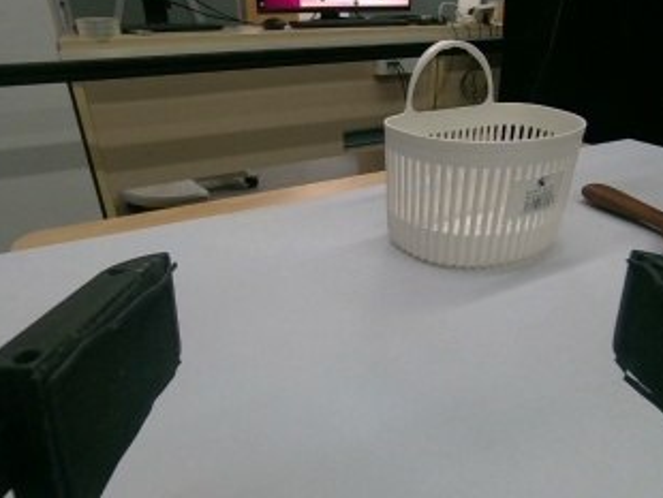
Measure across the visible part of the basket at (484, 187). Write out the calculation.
Actual size ≈ 14.3 cm
Edges: (385, 136), (570, 184)
Apparent size = √((570 − 385)² + (184 − 136)²) = 191 px
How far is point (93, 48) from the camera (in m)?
1.187
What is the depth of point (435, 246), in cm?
35.2
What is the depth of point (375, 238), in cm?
41.0
